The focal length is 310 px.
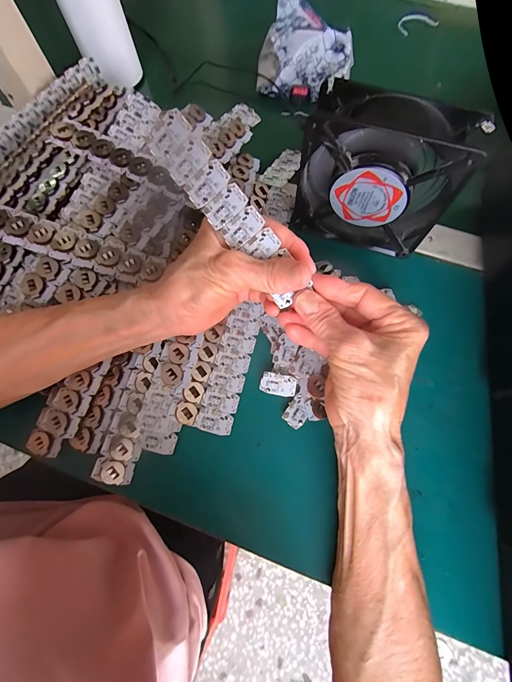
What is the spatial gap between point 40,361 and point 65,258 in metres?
0.09

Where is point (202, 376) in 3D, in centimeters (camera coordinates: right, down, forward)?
(-4.6, 3.1, 26.7)

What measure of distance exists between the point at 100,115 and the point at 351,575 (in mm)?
444

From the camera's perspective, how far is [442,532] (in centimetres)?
23.6

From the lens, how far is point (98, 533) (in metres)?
0.34

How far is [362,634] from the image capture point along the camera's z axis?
0.616 ft

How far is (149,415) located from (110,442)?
37 millimetres

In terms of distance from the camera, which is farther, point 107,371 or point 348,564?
point 107,371

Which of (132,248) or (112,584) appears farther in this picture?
(112,584)

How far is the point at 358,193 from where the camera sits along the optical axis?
0.830ft

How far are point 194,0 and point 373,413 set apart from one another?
2.269ft

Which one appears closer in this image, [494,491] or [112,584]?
[494,491]

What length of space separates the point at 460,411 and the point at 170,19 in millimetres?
706

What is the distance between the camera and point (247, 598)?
33.44 inches

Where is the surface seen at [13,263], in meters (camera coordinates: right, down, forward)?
(-0.209, -0.067, 0.266)

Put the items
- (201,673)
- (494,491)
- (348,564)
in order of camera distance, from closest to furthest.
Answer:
1. (348,564)
2. (494,491)
3. (201,673)

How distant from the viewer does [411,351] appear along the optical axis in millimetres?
200

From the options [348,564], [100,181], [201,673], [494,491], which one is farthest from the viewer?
[201,673]

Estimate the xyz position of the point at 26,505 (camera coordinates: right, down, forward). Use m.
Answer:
(-0.272, 0.195, 0.365)

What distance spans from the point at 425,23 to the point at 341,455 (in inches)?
24.20

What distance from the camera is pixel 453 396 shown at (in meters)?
0.27

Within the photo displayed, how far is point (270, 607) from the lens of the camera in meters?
0.84

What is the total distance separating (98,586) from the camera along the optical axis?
297 millimetres
